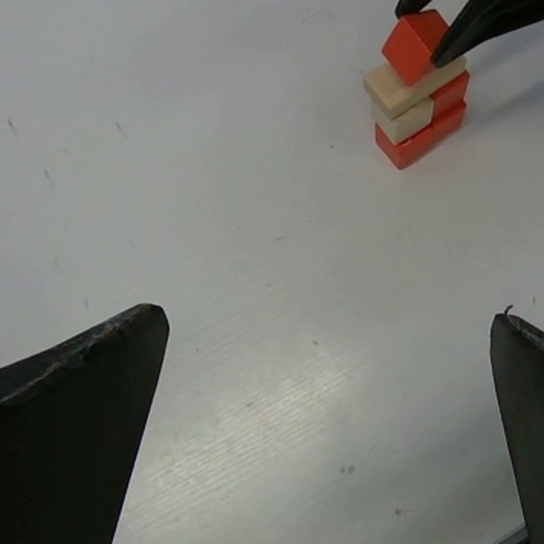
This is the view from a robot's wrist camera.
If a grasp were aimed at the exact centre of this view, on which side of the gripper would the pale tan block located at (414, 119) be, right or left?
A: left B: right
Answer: B
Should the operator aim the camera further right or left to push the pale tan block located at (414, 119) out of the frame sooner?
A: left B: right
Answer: A
